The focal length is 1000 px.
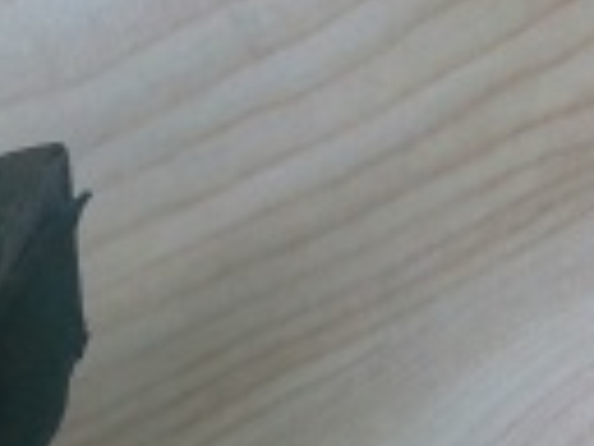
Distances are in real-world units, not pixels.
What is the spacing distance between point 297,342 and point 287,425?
1.4cm

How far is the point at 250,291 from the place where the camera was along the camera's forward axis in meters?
0.17

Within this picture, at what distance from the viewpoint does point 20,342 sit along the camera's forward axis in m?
0.09

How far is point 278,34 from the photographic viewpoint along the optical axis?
18.4cm

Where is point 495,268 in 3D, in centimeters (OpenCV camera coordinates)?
(3.6, 0.8, 18.1)

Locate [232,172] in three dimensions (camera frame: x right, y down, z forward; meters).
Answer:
(-0.011, -0.009, 0.178)

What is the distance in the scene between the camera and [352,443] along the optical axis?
0.561 ft

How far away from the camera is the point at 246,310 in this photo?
173mm

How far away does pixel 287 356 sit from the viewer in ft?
0.57

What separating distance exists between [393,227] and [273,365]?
33 mm

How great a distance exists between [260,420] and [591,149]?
0.08 m

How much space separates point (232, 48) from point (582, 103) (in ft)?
0.22

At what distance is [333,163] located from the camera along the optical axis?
0.593ft

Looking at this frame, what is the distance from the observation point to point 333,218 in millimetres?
179

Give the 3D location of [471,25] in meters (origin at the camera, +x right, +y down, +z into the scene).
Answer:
(0.033, -0.037, 0.190)

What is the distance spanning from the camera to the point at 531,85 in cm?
18.9

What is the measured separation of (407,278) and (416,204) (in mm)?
14
